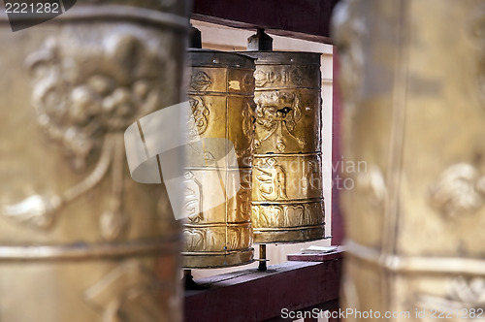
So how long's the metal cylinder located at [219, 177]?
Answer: around 0.50 m
